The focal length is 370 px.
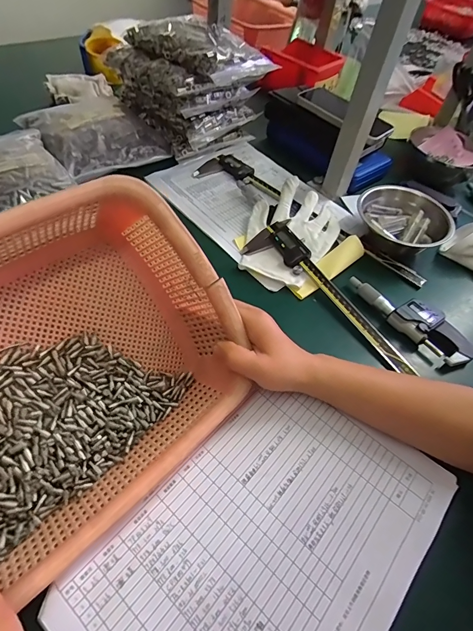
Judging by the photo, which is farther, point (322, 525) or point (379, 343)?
point (379, 343)

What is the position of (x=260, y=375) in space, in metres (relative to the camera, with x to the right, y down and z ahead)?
(0.022, 0.053, 0.326)

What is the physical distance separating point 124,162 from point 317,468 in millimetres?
511

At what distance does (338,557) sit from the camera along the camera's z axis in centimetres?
29.2

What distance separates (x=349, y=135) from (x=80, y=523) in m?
0.556

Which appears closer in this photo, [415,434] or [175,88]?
[415,434]

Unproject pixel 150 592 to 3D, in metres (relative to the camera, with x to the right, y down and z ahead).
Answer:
(-0.063, 0.201, 0.268)

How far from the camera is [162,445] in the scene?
30.7 centimetres

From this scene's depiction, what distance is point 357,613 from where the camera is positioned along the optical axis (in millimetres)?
271

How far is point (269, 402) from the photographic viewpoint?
1.214 feet

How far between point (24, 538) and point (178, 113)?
583 mm

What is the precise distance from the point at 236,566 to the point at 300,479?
0.086 m

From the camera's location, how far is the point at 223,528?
29.7cm

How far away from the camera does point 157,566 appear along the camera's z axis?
0.278 m

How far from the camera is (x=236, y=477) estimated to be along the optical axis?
0.322 meters

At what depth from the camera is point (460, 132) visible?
0.630m

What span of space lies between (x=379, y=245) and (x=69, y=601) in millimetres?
502

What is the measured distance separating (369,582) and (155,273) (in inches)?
12.28

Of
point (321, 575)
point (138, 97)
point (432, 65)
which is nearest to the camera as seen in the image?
point (321, 575)

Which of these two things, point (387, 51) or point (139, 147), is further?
point (139, 147)

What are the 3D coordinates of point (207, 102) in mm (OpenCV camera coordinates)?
(-46, -336, 582)

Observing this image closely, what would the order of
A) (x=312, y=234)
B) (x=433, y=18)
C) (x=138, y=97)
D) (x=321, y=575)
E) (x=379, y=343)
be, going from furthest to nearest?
(x=433, y=18)
(x=138, y=97)
(x=312, y=234)
(x=379, y=343)
(x=321, y=575)

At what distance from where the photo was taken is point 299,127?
621 millimetres
